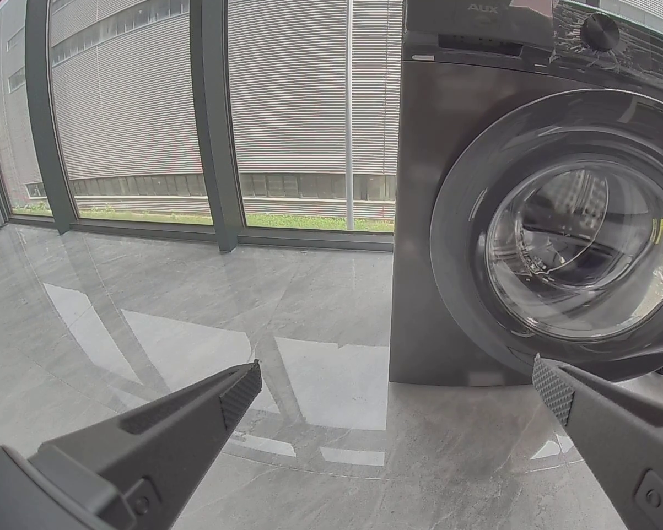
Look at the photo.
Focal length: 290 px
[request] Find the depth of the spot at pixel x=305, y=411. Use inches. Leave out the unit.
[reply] 27
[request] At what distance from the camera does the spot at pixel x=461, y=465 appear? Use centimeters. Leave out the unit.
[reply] 52
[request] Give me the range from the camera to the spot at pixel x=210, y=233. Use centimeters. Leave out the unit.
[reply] 147
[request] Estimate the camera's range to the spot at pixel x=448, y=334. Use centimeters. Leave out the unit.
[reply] 57
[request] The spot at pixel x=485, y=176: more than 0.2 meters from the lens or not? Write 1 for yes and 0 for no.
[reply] 1
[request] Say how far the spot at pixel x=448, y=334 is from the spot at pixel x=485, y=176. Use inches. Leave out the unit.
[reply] 14
